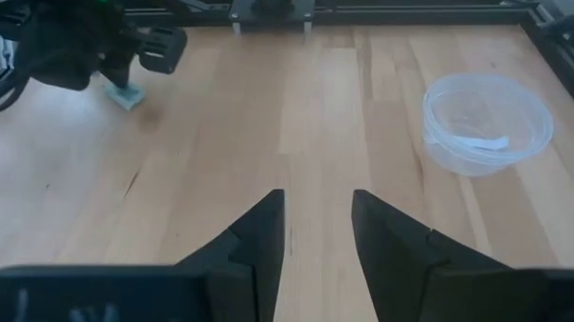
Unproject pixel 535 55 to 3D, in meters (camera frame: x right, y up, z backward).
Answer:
(0.345, 0.146, -0.423)

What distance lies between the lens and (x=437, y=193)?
0.30 metres

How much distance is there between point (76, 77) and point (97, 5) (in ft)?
0.21

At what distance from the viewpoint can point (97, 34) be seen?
26.2 cm

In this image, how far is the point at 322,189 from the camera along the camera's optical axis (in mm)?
306

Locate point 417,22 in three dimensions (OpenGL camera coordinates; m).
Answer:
(0.204, 0.217, -0.480)

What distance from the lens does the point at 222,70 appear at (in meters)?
0.43

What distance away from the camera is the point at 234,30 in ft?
1.57

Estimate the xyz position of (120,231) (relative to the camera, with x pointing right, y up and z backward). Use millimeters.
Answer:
(-154, -65, -285)

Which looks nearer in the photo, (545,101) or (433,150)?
(433,150)

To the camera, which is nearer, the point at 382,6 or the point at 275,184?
the point at 275,184

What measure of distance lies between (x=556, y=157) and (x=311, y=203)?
26.2cm

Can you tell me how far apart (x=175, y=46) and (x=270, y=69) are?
167 millimetres

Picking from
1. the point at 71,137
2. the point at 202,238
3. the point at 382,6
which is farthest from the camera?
the point at 382,6

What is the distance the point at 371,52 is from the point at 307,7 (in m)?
0.12

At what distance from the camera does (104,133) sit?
0.36 metres

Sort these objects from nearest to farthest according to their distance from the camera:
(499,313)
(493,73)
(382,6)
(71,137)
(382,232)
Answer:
(499,313), (382,232), (71,137), (493,73), (382,6)

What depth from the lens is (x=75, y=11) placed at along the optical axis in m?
0.25

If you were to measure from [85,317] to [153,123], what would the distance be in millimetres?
366

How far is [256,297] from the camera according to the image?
2.61 inches

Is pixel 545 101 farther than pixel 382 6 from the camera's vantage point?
No

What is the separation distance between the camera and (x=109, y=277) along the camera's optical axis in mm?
35

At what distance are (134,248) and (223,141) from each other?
140mm
